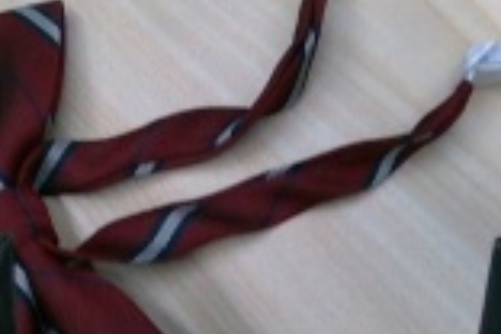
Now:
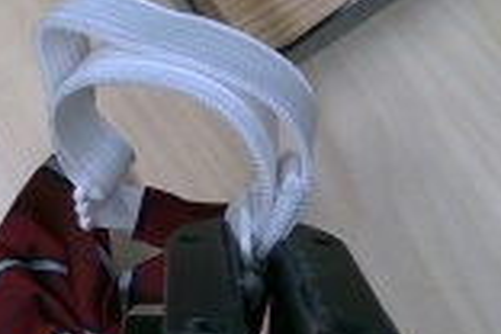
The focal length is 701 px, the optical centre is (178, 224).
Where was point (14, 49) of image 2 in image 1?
out of view
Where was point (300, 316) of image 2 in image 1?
on the gripper
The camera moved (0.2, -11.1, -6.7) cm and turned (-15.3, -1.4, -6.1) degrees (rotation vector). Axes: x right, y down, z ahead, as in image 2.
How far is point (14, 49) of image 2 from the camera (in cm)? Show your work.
In image 1: out of view, so can't triangulate
Estimated depth ≈ 25.2 cm
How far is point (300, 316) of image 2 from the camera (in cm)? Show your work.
In image 1: it moves with the camera, so can't triangulate
Estimated depth ≈ 8.5 cm
